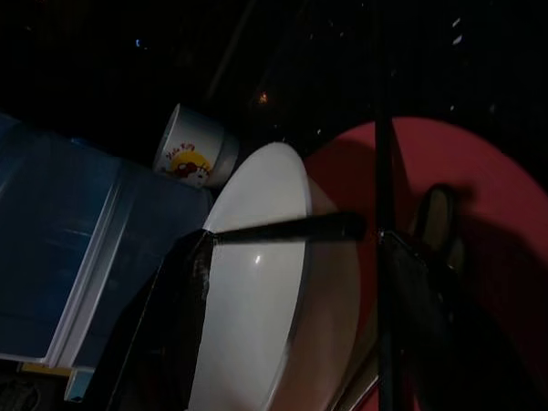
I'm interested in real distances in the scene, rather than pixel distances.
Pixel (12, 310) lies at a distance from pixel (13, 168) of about 17.3 centimeters.
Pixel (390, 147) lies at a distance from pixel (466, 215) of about 5.3 centimeters.
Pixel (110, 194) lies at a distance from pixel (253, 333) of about 22.4 centimeters.
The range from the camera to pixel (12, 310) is 40.1 centimeters.
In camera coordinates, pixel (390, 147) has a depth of 17.1 centimeters.
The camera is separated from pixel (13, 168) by 32.7 centimeters.
